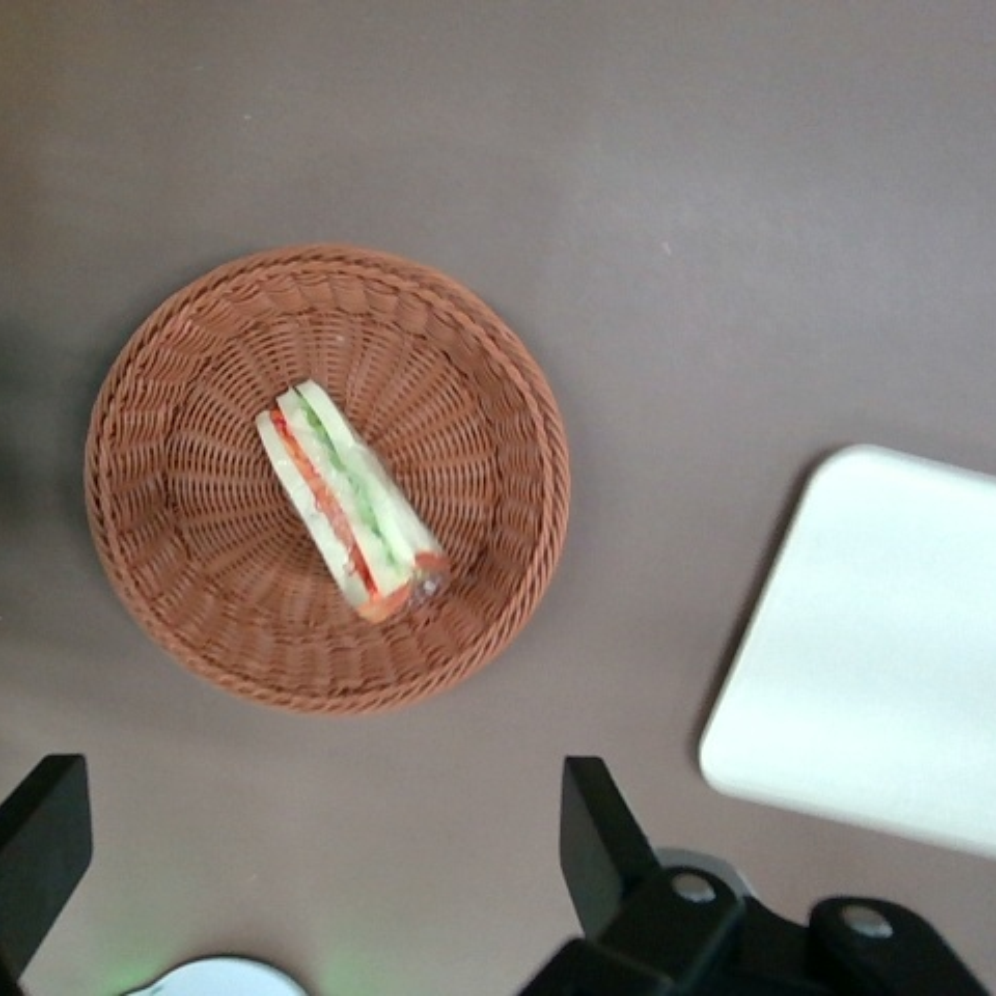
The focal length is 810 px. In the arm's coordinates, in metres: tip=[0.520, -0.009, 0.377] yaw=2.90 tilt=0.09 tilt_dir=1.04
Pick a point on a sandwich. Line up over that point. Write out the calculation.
Sandwich: pixel (389, 565)
Where the gripper would land: (380, 467)
Error right in the image ≈ 0.005 m
Error up in the image ≈ -0.043 m
Image right, in the arm's axes = (cos(yaw), sin(yaw)) = (cos(2.90), sin(2.90)) = (-0.971, 0.239)
Image up, in the arm's axes = (-sin(yaw), cos(yaw)) = (-0.239, -0.971)
Move = error right × image right + error up × image up = 0.005 × (-0.971, 0.239) + (-0.043) × (-0.239, -0.971) = (0.005, 0.043) m
New position = tip + move = (0.520, -0.009) + (0.005, 0.043) = (0.525, 0.034) m
Length of the move = √(0.005² + 0.043²) = 0.043 m
Lined up to begin with (within 0.02 m)? 0.043 ≥ 0.02, so no
